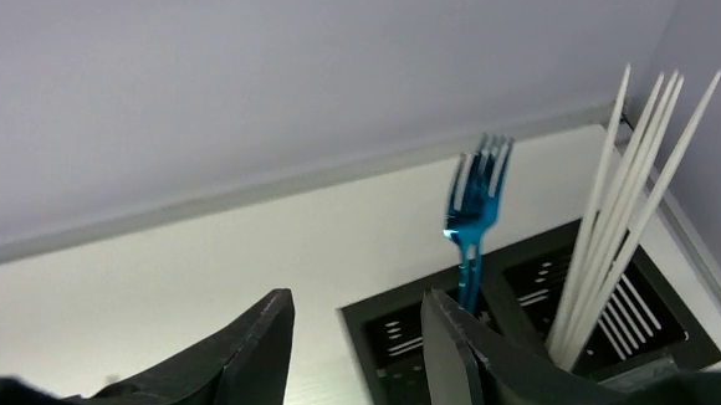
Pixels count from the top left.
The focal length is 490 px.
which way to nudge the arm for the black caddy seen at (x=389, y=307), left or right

right

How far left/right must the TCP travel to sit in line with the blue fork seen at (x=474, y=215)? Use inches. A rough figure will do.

right by 3 inches

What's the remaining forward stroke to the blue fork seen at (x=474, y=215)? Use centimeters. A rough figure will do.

11 centimeters

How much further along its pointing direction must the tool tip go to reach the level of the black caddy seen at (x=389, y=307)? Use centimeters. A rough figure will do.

8 centimeters

